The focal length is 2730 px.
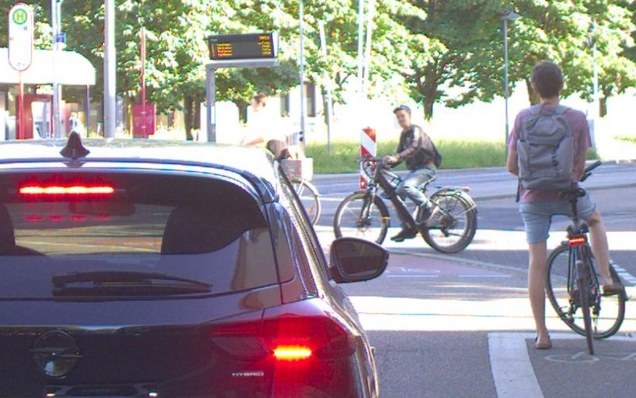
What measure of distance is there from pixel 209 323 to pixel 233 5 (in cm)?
6921

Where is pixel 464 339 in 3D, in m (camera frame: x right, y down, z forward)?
(1.00, 0.95, 18.77)

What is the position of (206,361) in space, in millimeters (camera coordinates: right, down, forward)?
(-282, 408, 6905)

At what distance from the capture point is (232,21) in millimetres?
77300

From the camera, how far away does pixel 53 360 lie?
22.8ft

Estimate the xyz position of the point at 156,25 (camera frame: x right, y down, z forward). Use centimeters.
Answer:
(-446, -478, 7565)

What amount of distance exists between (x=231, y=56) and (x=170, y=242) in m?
69.6

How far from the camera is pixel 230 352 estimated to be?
6952 mm

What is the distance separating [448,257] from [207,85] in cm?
4738

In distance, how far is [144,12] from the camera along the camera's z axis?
7592 centimetres

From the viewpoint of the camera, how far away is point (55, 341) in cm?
697

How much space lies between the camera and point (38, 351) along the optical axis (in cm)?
700

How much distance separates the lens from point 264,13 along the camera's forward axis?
256ft

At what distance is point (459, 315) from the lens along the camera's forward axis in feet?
69.2

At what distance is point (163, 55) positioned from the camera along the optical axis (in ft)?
249
